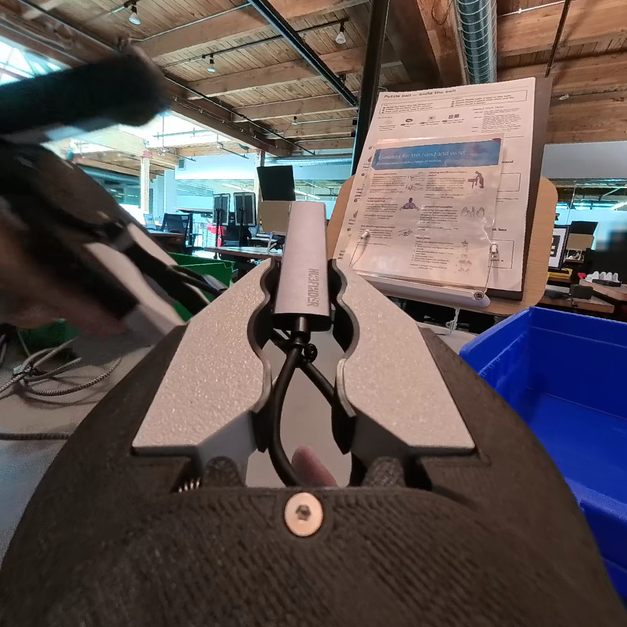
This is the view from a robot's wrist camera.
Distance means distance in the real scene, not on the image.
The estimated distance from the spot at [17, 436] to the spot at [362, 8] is 4.8 metres.
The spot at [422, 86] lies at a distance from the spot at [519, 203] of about 4.4 metres.
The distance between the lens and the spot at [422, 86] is 3.8 metres.
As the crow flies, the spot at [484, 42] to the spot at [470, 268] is 3.4 metres.
